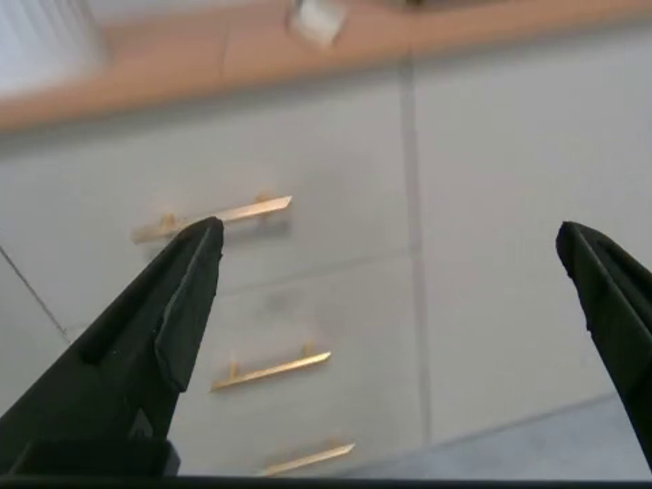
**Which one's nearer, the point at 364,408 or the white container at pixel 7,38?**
I'd say the white container at pixel 7,38.

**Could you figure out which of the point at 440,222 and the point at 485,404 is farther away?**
The point at 485,404 lies farther out.

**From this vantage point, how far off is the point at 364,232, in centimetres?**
Depth: 46.3 cm.

